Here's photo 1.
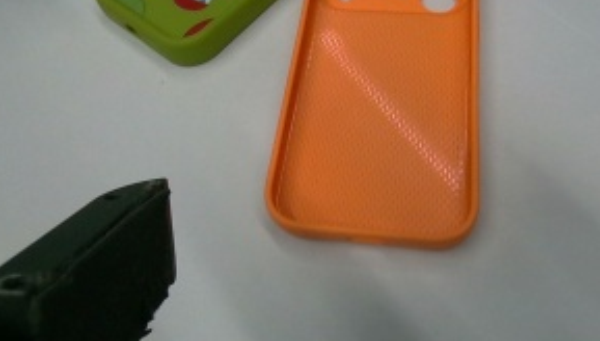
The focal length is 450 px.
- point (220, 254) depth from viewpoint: 0.167 m
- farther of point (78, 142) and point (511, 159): point (78, 142)
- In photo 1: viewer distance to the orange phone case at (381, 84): 0.185 m
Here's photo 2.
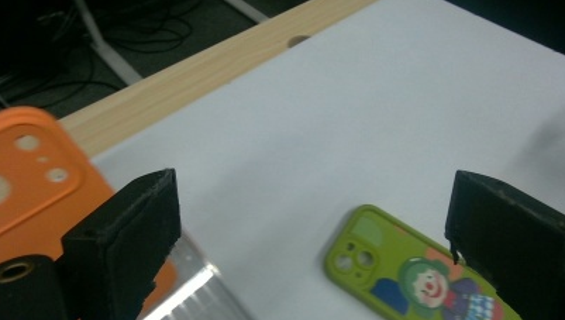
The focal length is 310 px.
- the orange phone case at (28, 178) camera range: 0.151 m
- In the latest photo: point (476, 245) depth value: 0.080 m
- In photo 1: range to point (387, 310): 0.148 m
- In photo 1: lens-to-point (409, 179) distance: 0.165 m
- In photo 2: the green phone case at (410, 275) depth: 0.237 m
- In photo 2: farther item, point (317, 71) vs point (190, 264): point (317, 71)
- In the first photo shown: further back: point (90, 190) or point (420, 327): point (90, 190)
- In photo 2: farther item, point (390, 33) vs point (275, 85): point (390, 33)
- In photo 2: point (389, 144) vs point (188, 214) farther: point (389, 144)
